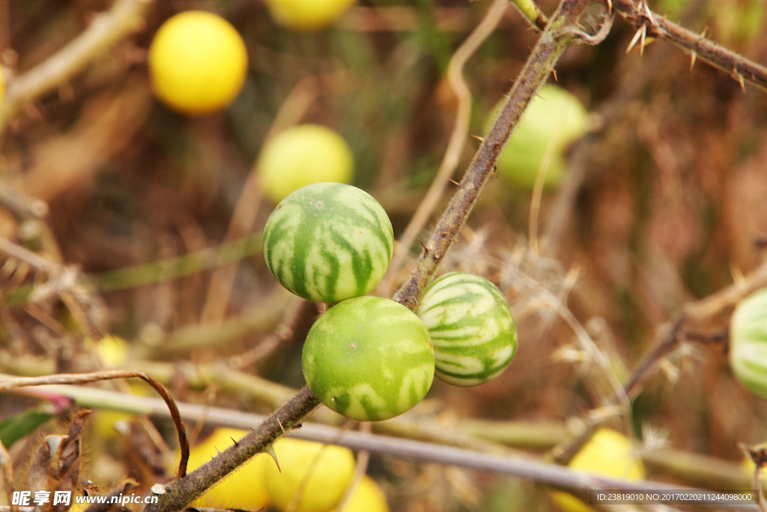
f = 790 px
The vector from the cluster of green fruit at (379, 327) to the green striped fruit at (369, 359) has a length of 0.3 inches.
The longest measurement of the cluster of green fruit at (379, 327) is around 2.2 inches.
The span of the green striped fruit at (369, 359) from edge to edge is 1.0 inches.
